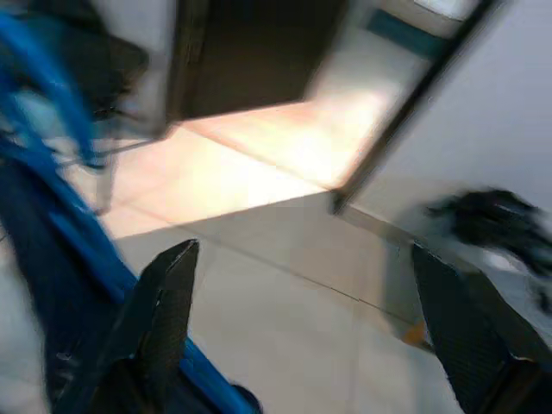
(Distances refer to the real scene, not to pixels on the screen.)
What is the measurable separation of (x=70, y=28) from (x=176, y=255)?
100.3 cm

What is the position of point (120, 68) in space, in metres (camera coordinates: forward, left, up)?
(0.909, 0.401, 0.340)

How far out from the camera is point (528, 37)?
0.852 metres

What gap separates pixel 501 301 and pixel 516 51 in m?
1.038

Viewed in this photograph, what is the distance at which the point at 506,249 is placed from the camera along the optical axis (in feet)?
3.198

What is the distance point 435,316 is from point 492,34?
3.330ft

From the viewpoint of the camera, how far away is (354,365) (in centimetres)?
97.9

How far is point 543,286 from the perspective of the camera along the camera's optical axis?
37.14 inches

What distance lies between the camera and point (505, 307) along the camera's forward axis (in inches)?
3.09

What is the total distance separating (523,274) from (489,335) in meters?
1.096

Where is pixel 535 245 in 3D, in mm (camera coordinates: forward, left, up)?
(969, -726, -129)

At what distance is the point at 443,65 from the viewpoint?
3.075ft

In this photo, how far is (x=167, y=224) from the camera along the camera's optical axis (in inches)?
43.09

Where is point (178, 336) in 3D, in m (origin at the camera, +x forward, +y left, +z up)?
(0.088, 0.024, -0.035)

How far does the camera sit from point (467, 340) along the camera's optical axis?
80mm

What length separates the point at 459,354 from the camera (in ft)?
0.273
